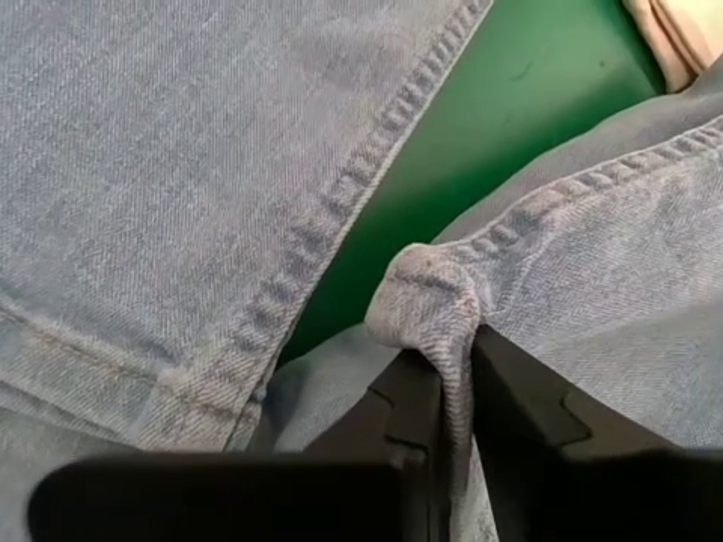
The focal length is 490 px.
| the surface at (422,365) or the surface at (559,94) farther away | the surface at (559,94) |
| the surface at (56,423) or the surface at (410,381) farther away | the surface at (56,423) |
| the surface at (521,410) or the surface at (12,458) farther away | the surface at (12,458) |
